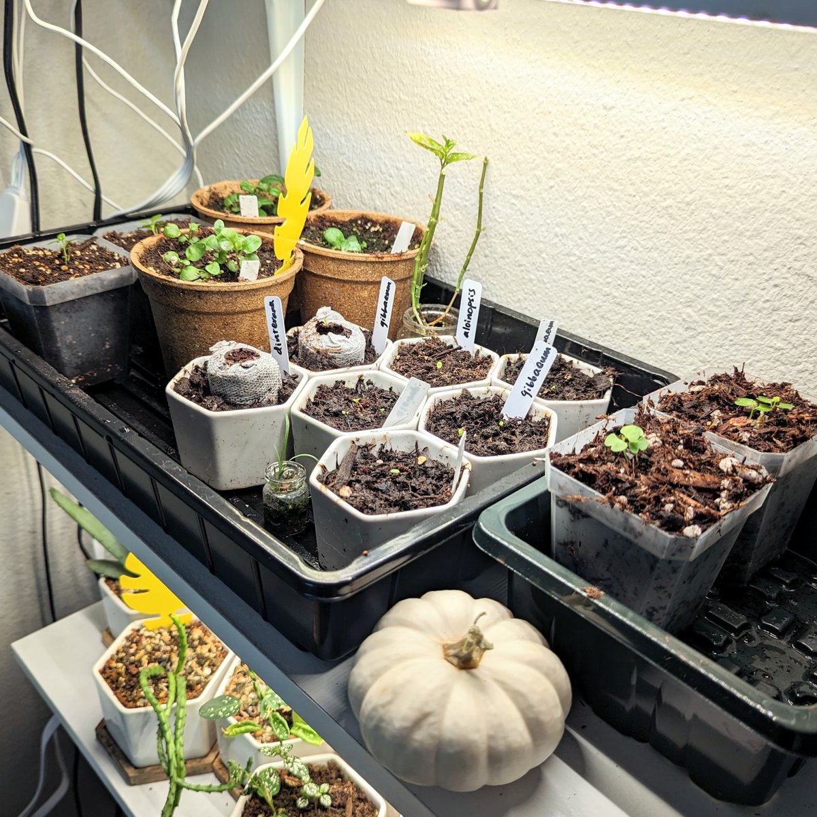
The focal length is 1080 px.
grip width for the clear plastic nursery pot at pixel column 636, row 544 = 8.1 centimeters
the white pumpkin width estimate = 8.8 centimeters
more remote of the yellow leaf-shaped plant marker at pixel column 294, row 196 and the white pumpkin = the yellow leaf-shaped plant marker
